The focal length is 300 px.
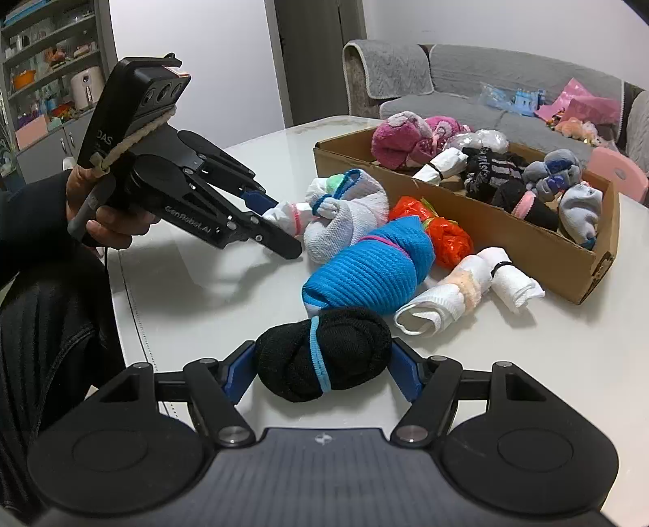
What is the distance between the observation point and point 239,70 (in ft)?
4.21

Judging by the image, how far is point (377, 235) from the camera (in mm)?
182

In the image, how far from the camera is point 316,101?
87.76 inches

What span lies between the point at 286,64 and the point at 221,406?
2823 mm

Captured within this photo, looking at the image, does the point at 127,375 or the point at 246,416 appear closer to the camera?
the point at 127,375

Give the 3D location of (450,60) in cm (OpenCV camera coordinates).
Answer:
(74.3, -125.5, 130.0)

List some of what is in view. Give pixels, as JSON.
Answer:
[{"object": "blue band", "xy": [318, 354]}]

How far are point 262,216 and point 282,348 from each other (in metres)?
0.14

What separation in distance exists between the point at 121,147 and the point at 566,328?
320 mm

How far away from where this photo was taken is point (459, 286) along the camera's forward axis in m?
0.17

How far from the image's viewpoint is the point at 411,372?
100mm

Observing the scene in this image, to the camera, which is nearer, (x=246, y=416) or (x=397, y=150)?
(x=246, y=416)

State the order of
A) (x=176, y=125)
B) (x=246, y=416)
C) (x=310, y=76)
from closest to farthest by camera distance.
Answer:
1. (x=246, y=416)
2. (x=176, y=125)
3. (x=310, y=76)

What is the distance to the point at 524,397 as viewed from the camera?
7.0cm

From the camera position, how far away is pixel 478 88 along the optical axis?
1264 millimetres

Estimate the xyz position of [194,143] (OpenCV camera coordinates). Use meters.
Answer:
(-0.115, -0.118, 0.233)

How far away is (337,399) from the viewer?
0.485 ft

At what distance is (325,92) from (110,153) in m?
2.41
